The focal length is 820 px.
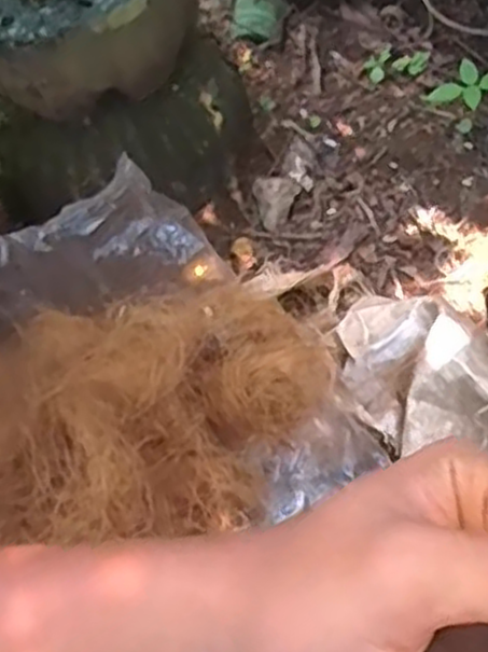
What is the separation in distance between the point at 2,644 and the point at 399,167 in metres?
0.804

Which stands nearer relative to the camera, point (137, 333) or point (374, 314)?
point (137, 333)

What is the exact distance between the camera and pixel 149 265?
76.8cm

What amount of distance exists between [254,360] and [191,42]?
1.225 ft

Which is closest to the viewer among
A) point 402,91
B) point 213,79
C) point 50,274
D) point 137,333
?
point 137,333

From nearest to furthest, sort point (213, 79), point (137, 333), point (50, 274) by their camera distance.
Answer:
point (137, 333), point (50, 274), point (213, 79)

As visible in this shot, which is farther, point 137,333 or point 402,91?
point 402,91

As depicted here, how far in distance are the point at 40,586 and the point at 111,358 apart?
0.407 metres

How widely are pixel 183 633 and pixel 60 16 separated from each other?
0.627 meters

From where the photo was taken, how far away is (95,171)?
0.840 m

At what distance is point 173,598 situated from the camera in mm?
244

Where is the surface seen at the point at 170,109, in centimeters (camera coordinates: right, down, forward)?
(-7.6, -22.7, 85.1)

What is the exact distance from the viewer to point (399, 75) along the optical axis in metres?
1.016

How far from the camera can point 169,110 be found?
2.792 ft

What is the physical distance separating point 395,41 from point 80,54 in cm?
50.7

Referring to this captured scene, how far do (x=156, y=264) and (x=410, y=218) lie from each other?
322mm

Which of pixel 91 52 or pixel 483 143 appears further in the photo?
pixel 483 143

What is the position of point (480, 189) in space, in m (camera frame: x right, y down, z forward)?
(0.273, -0.158, 0.924)

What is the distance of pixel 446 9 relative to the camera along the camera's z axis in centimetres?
109.7

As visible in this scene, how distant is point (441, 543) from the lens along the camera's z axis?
19.8 cm

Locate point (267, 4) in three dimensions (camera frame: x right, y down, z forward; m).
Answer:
(0.031, -0.424, 1.054)

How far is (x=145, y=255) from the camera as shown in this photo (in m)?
0.752

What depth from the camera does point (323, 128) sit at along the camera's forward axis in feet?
3.212
